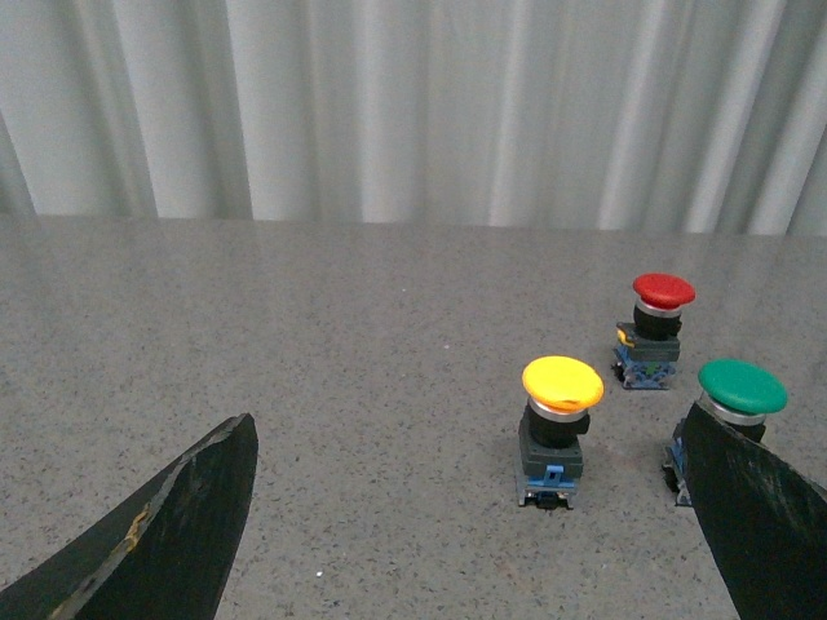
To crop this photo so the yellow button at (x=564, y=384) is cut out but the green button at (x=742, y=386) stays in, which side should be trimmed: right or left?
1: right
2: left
2
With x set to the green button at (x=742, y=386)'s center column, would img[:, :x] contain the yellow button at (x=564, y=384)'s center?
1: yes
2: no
1
